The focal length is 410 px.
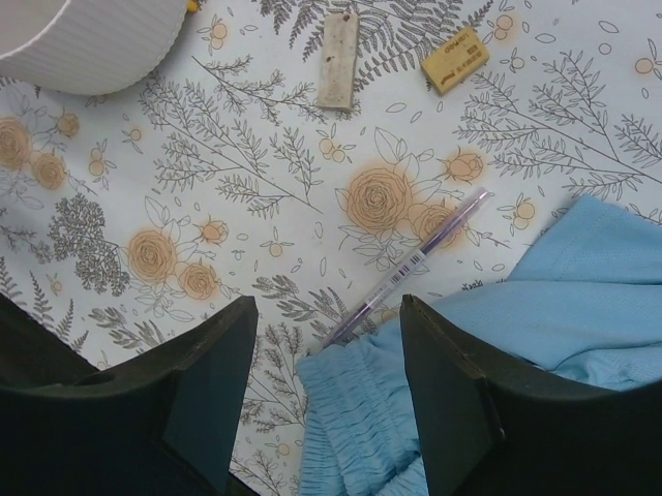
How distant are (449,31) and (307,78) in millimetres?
89

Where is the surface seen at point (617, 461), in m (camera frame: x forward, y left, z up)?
(0.041, -0.029, -0.021)

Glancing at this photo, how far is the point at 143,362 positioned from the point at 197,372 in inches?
0.46

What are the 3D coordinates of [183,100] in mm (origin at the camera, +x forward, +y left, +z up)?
(279, 102, 105)

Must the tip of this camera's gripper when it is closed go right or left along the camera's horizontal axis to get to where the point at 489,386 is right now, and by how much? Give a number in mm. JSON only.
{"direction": "right", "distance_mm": 28}

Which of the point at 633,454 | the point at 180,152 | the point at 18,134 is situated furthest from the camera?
the point at 18,134

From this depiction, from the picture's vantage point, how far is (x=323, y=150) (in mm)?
263

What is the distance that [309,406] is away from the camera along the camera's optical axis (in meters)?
0.276

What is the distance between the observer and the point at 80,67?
8.66 inches

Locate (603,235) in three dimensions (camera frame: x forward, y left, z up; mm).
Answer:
(227, -154, 10)

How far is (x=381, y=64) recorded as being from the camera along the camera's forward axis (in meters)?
0.249

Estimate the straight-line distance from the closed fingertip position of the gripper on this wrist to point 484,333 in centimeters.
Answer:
12.2

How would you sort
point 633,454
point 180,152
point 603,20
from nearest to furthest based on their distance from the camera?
1. point 633,454
2. point 603,20
3. point 180,152

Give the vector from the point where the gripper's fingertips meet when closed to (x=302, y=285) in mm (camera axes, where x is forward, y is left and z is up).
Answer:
(129, 18, -4)

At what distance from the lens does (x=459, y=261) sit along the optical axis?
25.4cm

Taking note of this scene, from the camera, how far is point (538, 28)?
0.749 ft

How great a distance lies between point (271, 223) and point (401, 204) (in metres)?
0.088

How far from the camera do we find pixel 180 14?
24.6 centimetres

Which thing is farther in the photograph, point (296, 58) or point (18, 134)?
point (18, 134)

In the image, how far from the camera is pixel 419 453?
0.257m

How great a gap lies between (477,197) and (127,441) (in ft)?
0.742

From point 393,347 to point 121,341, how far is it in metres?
0.214

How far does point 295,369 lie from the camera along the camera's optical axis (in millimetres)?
288

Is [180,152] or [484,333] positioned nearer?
[484,333]

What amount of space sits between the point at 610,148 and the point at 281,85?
200mm

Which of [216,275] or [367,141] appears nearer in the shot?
[367,141]

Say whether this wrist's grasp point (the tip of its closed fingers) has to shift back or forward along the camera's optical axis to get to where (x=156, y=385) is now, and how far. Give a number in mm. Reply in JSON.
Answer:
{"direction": "back", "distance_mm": 81}
